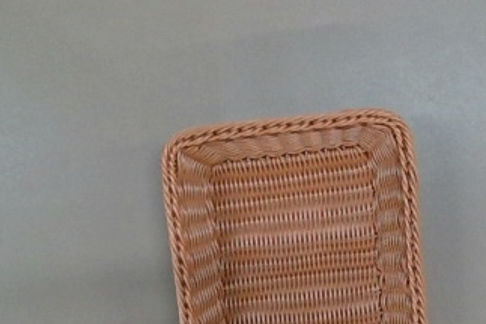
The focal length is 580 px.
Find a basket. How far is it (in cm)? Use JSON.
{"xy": [292, 281], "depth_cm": 63.1}
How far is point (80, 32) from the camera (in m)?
0.605
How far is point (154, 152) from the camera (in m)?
0.619
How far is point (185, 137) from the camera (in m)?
0.559
